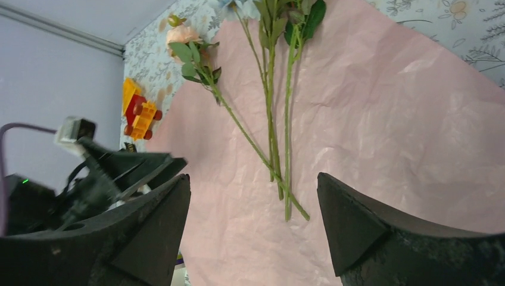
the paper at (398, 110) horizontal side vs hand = right
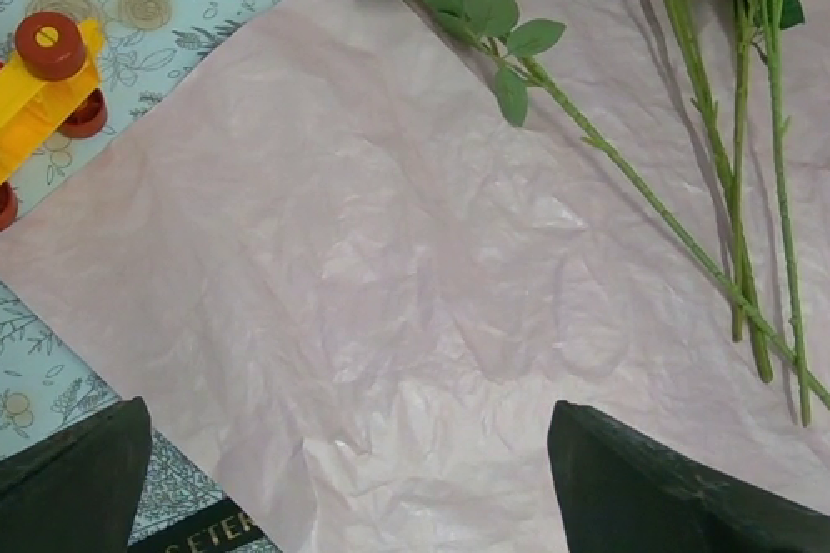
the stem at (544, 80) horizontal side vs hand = right
